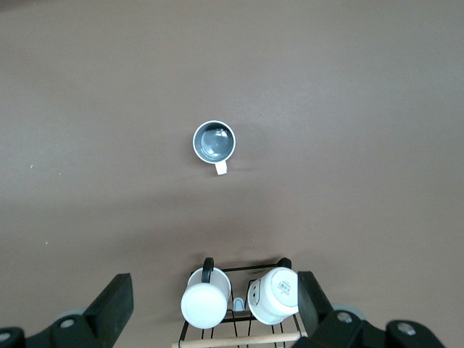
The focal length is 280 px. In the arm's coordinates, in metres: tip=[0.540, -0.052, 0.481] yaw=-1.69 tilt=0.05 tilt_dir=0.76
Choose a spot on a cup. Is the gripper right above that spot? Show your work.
Cup: at (205, 299)
Where the gripper would land: (234, 182)
Gap right in the picture ≈ -0.051 m
Gap up in the picture ≈ -0.197 m
Picture right, in the arm's axes = (cos(yaw), sin(yaw)) = (cos(-1.69), sin(-1.69)) = (-0.119, -0.993)
Picture up, in the arm's axes = (-sin(yaw), cos(yaw)) = (0.993, -0.119)
Move = gap right × picture right + gap up × picture up = -0.051 × (-0.119, -0.993) + (-0.197) × (0.993, -0.119) = (-0.190, 0.074) m
New position = tip + move = (0.540, -0.052) + (-0.190, 0.074) = (0.350, 0.022) m
Distance to move = √((-0.190)² + 0.074²) = 0.204 m
Lined up (within 0.02 m)? 0.204 ≥ 0.02, so no
